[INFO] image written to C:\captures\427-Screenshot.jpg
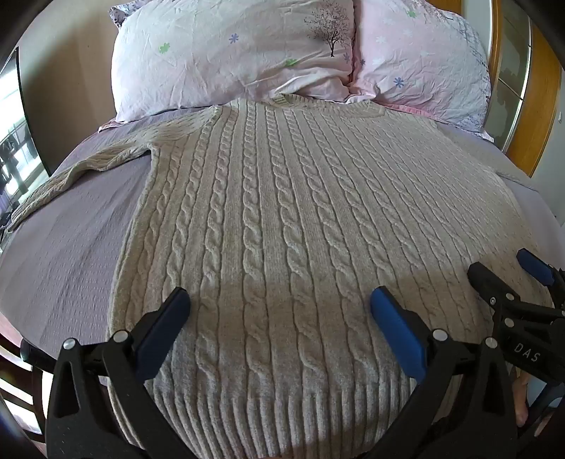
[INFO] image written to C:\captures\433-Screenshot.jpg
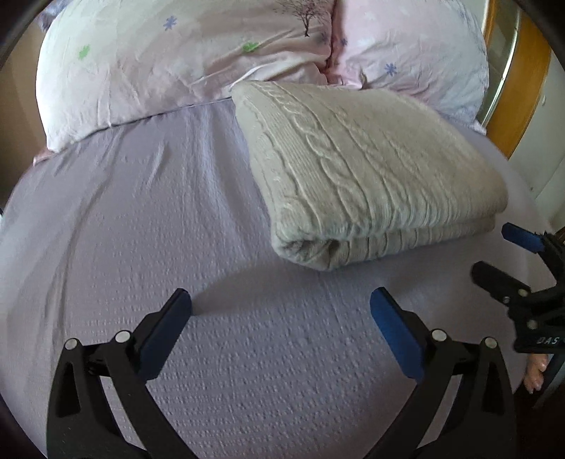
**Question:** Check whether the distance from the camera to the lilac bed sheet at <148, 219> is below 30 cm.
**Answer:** Yep

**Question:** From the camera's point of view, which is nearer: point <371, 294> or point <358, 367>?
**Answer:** Point <358, 367>

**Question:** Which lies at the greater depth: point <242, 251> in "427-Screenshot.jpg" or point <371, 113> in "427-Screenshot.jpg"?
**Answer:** Point <371, 113> in "427-Screenshot.jpg"

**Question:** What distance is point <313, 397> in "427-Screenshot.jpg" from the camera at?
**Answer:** 7.9 cm

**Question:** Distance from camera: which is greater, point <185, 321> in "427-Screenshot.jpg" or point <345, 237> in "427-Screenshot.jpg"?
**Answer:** Point <345, 237> in "427-Screenshot.jpg"

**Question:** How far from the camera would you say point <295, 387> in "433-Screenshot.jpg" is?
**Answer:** 8.8 cm

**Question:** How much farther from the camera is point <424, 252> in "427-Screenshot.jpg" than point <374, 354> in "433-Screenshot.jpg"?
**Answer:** 3.6 cm

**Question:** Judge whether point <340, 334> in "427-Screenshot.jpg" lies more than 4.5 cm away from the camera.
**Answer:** Yep

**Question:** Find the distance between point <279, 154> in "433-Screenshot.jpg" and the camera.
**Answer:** 11.0 cm

